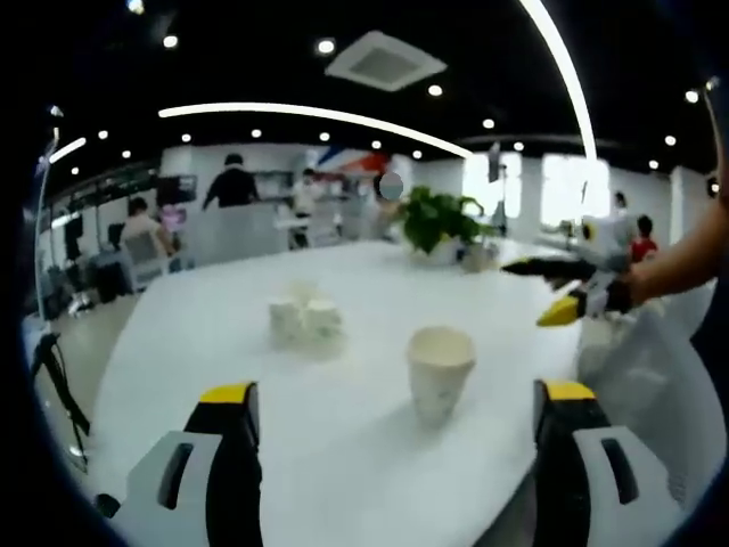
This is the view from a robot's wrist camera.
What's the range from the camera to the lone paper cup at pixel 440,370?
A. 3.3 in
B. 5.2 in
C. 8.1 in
C. 8.1 in
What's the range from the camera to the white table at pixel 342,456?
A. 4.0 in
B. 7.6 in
B. 7.6 in
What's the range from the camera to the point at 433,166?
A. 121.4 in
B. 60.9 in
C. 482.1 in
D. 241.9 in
D. 241.9 in
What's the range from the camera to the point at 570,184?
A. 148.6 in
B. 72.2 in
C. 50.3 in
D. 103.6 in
A. 148.6 in
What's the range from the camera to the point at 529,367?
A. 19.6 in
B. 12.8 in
B. 12.8 in
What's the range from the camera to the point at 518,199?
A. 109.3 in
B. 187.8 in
B. 187.8 in
